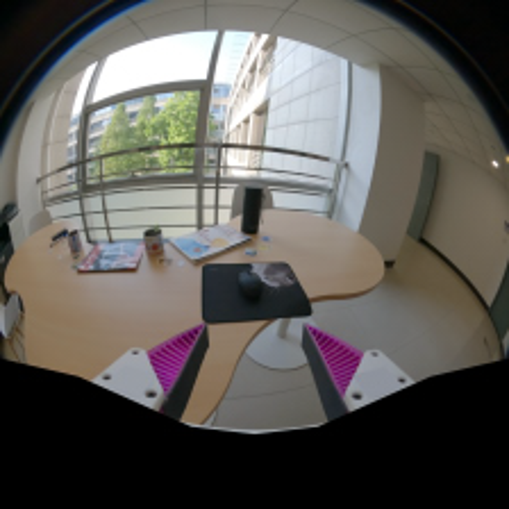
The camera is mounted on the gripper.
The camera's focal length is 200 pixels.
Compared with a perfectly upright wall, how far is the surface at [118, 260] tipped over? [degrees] 90
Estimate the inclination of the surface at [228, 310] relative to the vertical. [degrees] 89
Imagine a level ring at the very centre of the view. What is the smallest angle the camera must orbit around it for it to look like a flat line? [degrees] 31
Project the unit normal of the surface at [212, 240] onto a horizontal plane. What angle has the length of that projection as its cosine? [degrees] 89
